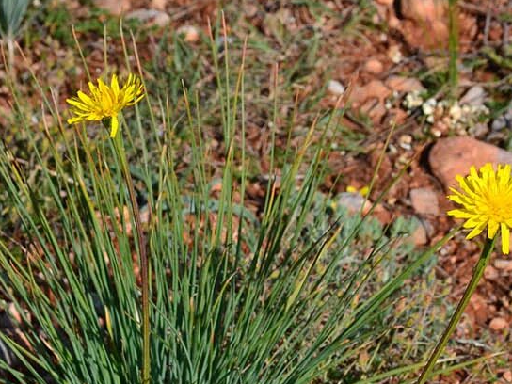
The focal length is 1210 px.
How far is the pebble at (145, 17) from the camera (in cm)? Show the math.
Edge pixels: (126, 14), (170, 21)
Actual span ≈ 13.8 cm
Span in pixels = sqrt((170 - 126)^2 + (21 - 14)^2) = 45 px
Depth = focal length * actual span / span in pixels = 1210 * 13.8 / 45 = 371.1 cm
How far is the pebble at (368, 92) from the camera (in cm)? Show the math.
Edge pixels: (346, 101), (388, 88)
Actual span ≈ 13.2 cm
Span in pixels = sqrt((388 - 346)^2 + (101 - 88)^2) = 44 px
Depth = focal length * actual span / span in pixels = 1210 * 13.2 / 44 = 363.0 cm
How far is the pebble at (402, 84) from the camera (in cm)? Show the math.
Edge pixels: (385, 83), (424, 88)
Actual span ≈ 11.6 cm
Span in pixels = sqrt((424 - 385)^2 + (88 - 83)^2) = 39 px
Depth = focal length * actual span / span in pixels = 1210 * 11.6 / 39 = 359.9 cm
